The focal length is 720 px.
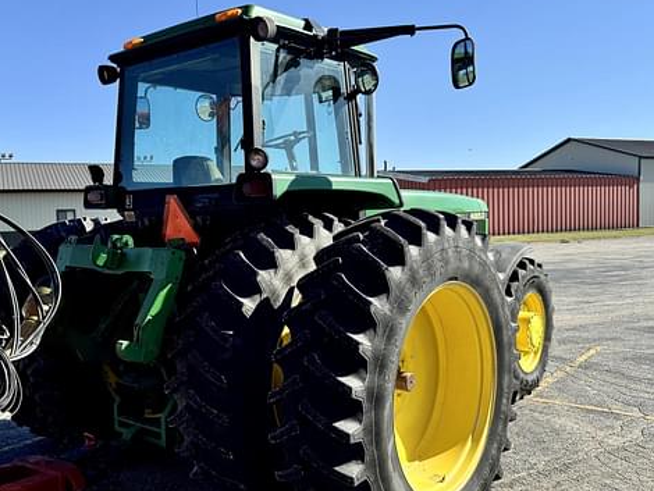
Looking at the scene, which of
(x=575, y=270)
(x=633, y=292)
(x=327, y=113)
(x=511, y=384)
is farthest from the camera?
(x=575, y=270)

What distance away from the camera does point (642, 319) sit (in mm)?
10147

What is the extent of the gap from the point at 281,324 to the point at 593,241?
30.4 meters

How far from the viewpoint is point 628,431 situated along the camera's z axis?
5297 mm

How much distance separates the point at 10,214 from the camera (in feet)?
128

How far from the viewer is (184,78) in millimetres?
4297

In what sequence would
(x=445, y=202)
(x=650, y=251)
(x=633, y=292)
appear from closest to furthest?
(x=445, y=202), (x=633, y=292), (x=650, y=251)

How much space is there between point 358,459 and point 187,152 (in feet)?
7.29

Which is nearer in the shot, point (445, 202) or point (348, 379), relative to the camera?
point (348, 379)

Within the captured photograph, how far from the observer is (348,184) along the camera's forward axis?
156 inches

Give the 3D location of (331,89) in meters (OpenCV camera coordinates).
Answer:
(0.03, -0.97, 4.50)

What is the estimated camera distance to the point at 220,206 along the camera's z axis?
12.6 ft

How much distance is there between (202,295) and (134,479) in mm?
1828

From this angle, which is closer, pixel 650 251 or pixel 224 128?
pixel 224 128

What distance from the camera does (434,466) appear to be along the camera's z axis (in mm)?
3694

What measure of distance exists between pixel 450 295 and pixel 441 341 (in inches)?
14.5

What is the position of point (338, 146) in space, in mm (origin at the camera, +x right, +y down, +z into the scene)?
(74, -631, 4607)

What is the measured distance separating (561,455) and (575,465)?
0.18m

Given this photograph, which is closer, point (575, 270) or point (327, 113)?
point (327, 113)

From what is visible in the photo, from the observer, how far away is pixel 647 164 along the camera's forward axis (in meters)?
45.0

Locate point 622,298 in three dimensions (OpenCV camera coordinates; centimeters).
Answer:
(510, 92, 1245)

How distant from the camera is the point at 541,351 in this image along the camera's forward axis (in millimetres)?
6412

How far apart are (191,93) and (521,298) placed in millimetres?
3270
